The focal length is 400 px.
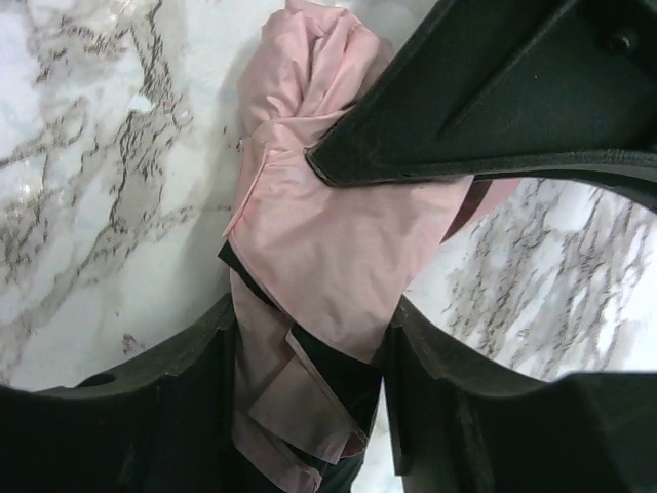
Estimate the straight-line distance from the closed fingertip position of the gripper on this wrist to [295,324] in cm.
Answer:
3.2

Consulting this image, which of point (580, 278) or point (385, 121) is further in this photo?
point (580, 278)

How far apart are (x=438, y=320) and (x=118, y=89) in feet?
0.517

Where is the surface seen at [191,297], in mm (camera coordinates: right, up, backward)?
(-52, -18, -148)

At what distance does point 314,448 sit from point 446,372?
64 mm

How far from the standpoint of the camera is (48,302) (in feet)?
0.435

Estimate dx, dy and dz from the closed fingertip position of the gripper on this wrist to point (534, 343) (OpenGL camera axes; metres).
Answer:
(0.114, -0.031, -0.063)

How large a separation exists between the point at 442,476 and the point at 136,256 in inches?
4.64

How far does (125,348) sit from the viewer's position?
14.3 cm

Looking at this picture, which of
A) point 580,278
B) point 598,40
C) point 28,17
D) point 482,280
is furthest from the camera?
point 580,278

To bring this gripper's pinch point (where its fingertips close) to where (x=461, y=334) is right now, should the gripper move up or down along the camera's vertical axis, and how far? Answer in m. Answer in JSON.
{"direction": "down", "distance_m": 0.022}

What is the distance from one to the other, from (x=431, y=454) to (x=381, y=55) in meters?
0.114

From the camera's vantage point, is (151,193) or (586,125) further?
(151,193)

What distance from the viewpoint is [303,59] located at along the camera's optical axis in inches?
4.76

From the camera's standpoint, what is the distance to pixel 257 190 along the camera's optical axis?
119 millimetres

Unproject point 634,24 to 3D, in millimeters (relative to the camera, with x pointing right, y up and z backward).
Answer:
(67, 49, -88)

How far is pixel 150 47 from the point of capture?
0.425ft

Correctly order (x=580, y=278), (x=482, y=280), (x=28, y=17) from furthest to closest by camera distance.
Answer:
(x=580, y=278)
(x=482, y=280)
(x=28, y=17)

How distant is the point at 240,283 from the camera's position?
12.4cm

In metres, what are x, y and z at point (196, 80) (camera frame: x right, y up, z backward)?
(-0.046, 0.057, -0.136)

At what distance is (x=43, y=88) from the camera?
122 millimetres

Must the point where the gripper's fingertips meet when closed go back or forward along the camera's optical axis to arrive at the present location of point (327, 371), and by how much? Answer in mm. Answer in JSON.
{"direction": "back", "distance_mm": 33}

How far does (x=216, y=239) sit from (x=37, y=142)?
62 millimetres

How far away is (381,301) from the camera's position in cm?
11.7

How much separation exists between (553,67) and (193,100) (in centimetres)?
10.9

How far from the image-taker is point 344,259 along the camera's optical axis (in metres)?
0.116

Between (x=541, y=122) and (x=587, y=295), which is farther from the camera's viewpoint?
(x=587, y=295)
